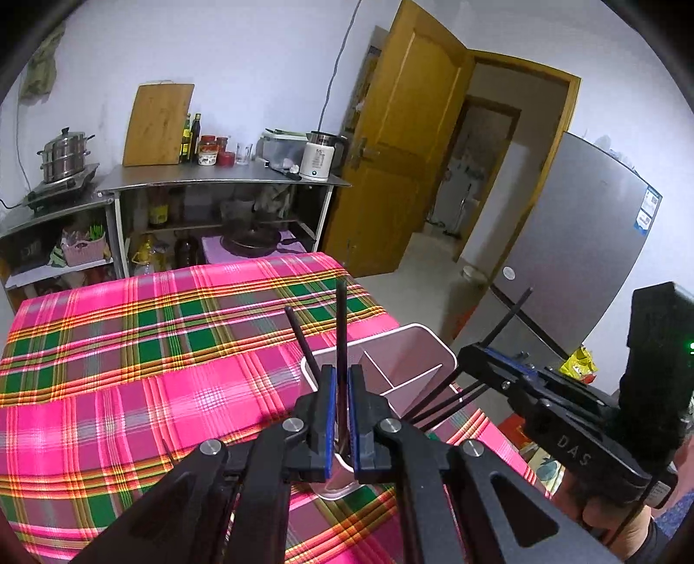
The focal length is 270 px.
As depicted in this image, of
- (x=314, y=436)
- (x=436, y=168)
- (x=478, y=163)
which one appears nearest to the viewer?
(x=314, y=436)

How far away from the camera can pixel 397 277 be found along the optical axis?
221.1cm

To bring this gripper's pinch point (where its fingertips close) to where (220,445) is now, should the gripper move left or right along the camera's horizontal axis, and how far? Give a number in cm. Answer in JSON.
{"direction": "left", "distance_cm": 3.7}

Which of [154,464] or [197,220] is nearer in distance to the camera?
[154,464]

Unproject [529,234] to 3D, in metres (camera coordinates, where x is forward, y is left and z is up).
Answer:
(0.853, -0.742, 0.276)

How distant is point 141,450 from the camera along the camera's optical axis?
0.637 feet

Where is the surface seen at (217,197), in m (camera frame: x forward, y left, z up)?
(1.243, 0.686, 0.575)

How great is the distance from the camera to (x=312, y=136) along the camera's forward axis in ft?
3.494

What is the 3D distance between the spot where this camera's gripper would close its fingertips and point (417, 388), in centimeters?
16.4

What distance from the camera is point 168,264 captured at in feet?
4.306

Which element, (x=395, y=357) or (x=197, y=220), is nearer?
(x=395, y=357)

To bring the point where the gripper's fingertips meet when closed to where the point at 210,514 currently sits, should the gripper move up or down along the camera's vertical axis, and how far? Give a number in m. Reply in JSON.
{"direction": "down", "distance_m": 0.016}

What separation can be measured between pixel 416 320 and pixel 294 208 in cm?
110.3

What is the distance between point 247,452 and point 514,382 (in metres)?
0.138

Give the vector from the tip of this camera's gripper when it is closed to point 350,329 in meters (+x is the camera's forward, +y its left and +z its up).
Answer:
(0.321, -0.011, -0.010)

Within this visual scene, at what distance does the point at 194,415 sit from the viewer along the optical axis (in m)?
0.256

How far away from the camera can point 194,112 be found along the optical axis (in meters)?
0.941

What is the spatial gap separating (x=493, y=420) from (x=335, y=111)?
2.037m

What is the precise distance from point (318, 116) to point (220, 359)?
1.603 metres

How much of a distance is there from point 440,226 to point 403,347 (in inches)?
143.98

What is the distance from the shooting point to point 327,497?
0.228 m

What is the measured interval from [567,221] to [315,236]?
1236 mm

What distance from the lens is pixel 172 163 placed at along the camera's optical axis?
998 millimetres

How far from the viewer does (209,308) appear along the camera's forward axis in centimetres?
39.9

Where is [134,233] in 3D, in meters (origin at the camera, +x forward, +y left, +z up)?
(1.009, 1.062, 0.357)

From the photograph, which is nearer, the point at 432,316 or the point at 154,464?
the point at 154,464

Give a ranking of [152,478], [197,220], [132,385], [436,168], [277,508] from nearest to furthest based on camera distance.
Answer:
[277,508] < [152,478] < [132,385] < [197,220] < [436,168]
